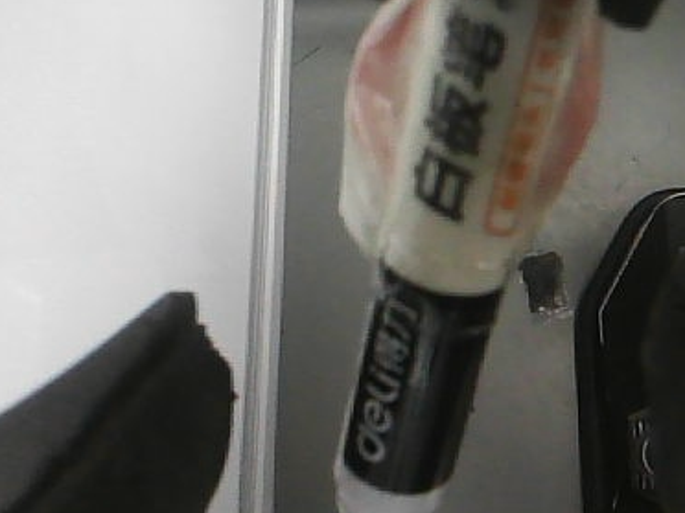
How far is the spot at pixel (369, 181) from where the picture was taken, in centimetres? Roughly 11.0 cm.
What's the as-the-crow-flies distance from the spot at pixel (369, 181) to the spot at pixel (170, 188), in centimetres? I'd say 26.8 cm.
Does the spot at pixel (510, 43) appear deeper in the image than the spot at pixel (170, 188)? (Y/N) N
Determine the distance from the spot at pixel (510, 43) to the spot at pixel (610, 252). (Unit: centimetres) I'd say 100.7 cm.
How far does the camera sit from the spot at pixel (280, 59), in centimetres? It's about 41.3 cm away.
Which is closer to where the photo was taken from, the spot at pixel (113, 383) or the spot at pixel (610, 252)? That would be the spot at pixel (113, 383).
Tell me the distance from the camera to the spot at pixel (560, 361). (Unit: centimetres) Around 107.8 cm.
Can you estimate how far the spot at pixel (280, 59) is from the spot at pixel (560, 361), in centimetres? About 75.7 cm apart.
